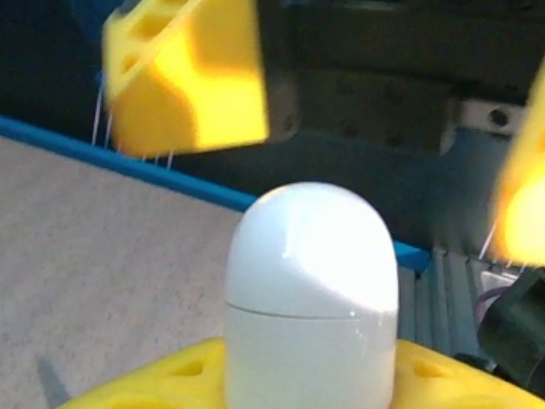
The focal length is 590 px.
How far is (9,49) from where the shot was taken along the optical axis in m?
0.78

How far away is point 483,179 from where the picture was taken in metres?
0.71

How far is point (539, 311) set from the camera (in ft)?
1.33

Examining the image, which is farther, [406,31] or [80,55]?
[80,55]

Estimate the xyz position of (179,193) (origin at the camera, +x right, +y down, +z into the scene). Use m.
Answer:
(-0.114, -0.015, 0.733)

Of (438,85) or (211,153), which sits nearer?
(438,85)

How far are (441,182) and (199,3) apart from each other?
0.62 m

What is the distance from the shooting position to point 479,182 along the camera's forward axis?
2.334 feet

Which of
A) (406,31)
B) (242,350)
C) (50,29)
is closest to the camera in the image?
(242,350)

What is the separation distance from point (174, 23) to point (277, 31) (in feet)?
0.14

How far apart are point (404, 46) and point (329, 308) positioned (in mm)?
122

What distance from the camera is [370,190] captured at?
29.39 inches

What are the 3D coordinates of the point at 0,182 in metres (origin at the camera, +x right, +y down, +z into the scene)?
(-0.300, -0.025, 0.663)

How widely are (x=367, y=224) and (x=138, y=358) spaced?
1.452ft

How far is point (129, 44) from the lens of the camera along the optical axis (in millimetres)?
140

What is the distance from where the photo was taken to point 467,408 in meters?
0.07

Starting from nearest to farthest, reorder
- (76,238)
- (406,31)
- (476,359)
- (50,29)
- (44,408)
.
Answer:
1. (406,31)
2. (44,408)
3. (476,359)
4. (76,238)
5. (50,29)

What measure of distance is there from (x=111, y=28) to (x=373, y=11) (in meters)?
0.07

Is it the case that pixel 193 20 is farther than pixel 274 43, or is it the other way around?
pixel 274 43

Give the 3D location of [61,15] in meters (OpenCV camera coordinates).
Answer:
(-0.269, -0.241, 0.747)

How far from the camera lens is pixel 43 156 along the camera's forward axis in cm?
73.7

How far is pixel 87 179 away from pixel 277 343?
686 millimetres

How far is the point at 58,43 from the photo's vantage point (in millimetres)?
764
